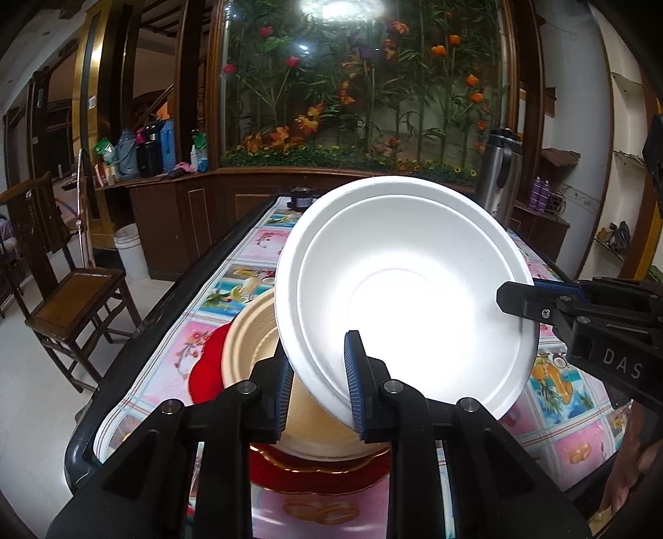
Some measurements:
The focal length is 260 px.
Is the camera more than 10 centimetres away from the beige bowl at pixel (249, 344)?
yes
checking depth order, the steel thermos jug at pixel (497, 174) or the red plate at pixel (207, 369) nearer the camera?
the red plate
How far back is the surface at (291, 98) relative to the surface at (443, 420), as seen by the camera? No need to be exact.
113 centimetres
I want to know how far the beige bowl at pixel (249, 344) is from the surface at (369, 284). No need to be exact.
10 centimetres
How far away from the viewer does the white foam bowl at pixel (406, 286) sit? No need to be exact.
16 centimetres
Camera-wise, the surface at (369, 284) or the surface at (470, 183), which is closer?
the surface at (369, 284)
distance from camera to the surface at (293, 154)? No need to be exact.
135 centimetres
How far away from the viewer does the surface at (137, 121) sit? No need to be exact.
140 centimetres
